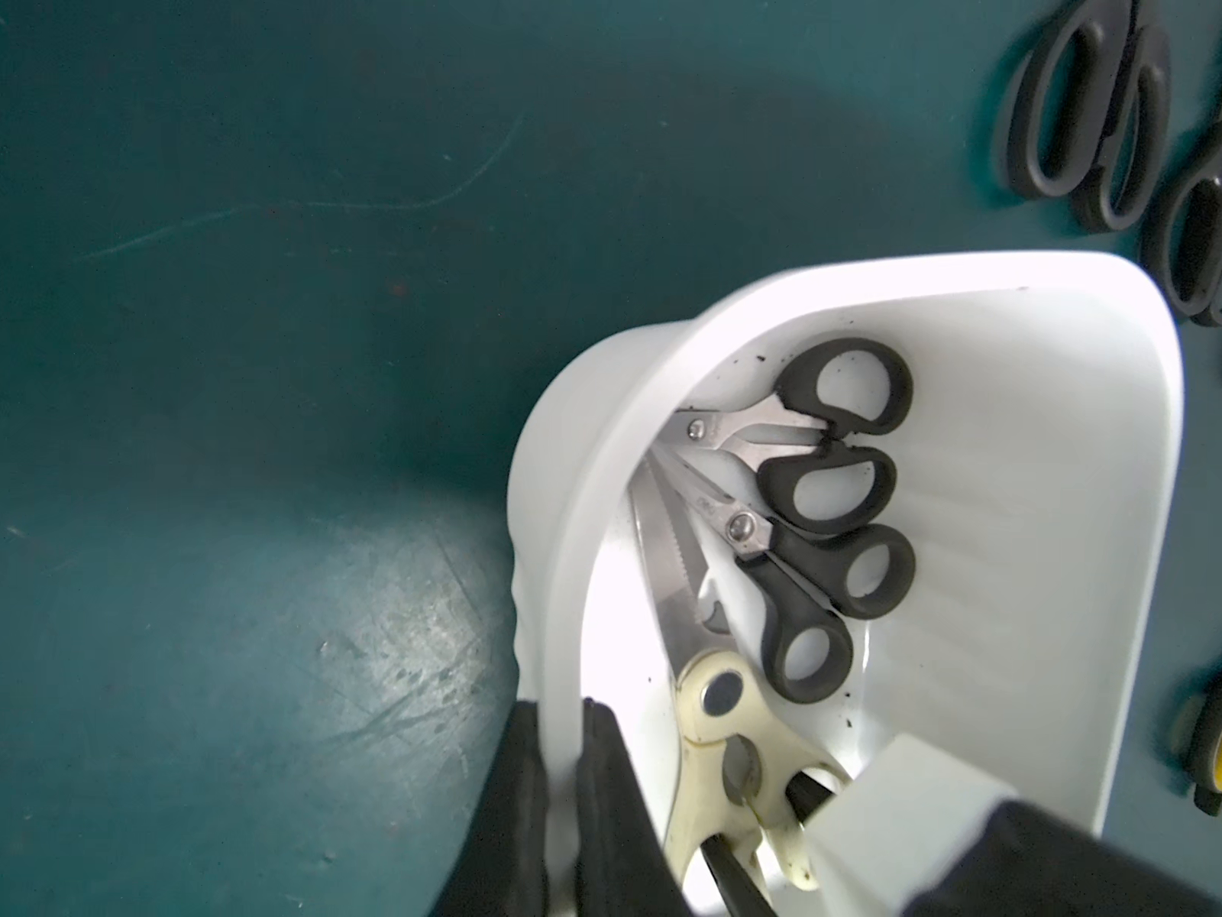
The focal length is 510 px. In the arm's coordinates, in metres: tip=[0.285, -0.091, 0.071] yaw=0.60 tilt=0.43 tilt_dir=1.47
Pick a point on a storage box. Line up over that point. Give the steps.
Storage box: pixel (1076, 491)
Spot straight below the gripper: (507, 593)
Gap right in the image ≈ 0.142 m
Gap up in the image ≈ 0.032 m
Image right, in the arm's axes = (cos(yaw), sin(yaw)) = (cos(0.60), sin(0.60)) = (0.825, 0.565)
Image up, in the arm's axes = (-sin(yaw), cos(yaw)) = (-0.565, 0.825)
Move = gap right × image right + gap up × image up = 0.142 × (0.825, 0.565) + 0.032 × (-0.565, 0.825) = (0.099, 0.107) m
Target = tip + move = (0.285, -0.091) + (0.099, 0.107) = (0.384, 0.016) m
Distance to move = √(0.099² + 0.107²) = 0.146 m
Already lined up (within 0.02 m)? 0.146 ≥ 0.02, so no
